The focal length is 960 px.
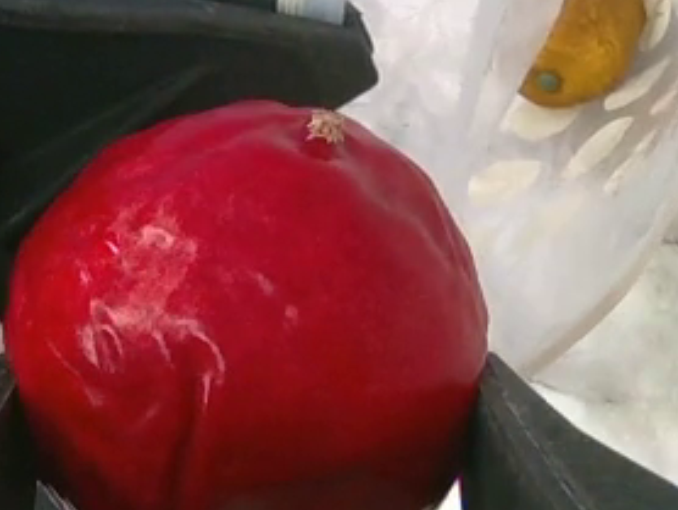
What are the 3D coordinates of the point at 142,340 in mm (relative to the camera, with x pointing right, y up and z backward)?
(-23, -10, -113)

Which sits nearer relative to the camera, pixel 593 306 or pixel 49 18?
pixel 49 18

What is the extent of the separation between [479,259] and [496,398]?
1.011 feet

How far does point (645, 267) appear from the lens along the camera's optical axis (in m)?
0.374

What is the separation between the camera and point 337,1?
18.4cm

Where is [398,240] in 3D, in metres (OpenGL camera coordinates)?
(0.008, 0.002, -0.124)

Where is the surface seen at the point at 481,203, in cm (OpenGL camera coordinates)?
(6.3, 2.3, -43.2)

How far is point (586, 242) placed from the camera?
39.3 centimetres

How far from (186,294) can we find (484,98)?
338mm

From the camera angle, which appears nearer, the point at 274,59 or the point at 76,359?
the point at 76,359

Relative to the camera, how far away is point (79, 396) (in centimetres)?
11.5

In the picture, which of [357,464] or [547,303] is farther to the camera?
[547,303]

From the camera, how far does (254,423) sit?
11.4 centimetres

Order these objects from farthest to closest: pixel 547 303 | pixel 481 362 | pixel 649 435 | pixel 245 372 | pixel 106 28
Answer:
pixel 547 303 > pixel 649 435 > pixel 106 28 > pixel 481 362 > pixel 245 372

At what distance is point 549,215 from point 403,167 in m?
0.282

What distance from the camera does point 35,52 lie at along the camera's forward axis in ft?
0.513

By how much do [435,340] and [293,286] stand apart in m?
0.021

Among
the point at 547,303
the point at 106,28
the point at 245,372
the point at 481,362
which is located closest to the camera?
the point at 245,372

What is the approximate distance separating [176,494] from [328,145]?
0.160ft

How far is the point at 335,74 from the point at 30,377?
90 mm

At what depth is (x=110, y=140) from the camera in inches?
6.62

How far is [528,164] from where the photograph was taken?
16.48 inches

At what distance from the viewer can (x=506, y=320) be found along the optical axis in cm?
41.5
